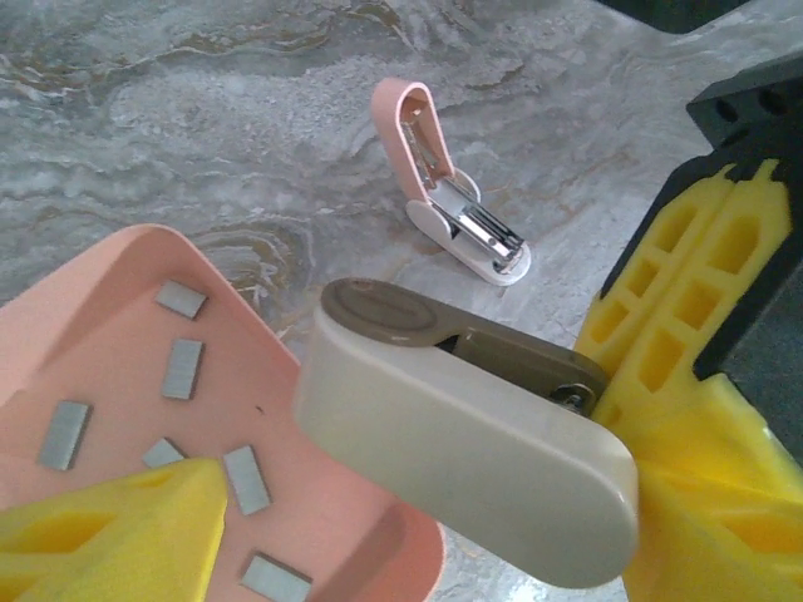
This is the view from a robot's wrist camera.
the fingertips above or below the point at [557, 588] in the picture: Above
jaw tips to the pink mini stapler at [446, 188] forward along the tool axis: 6.6 inches
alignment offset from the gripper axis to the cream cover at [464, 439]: Right: 0.3 inches, then up: 0.8 inches
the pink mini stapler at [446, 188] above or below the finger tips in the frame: Above
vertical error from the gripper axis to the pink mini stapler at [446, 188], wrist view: Up: 0.7 inches
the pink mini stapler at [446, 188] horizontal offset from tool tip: Right: 0.6 inches
